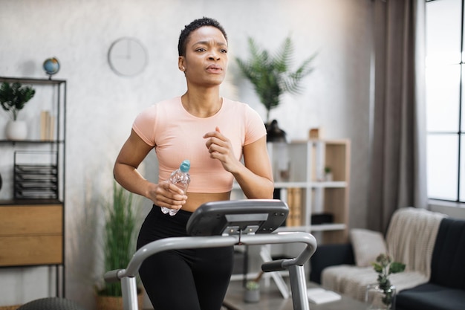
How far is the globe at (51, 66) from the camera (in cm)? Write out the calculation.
Edge pixels: (47, 58), (56, 73)
Real span ≈ 12.9 cm
Span in pixels = √((56 - 47)² + (73 - 58)²) = 17 px
Focal length ≈ 590 px
Distance = focal length · real span / span in pixels = 590 · 12.9 / 17 = 447.7 cm
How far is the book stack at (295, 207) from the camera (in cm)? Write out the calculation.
Edge pixels: (294, 187), (293, 226)
Real span ≈ 32.7 cm
Span in pixels = √((294 - 293)² + (226 - 187)²) = 39 px
Distance = focal length · real span / span in pixels = 590 · 32.7 / 39 = 494.7 cm
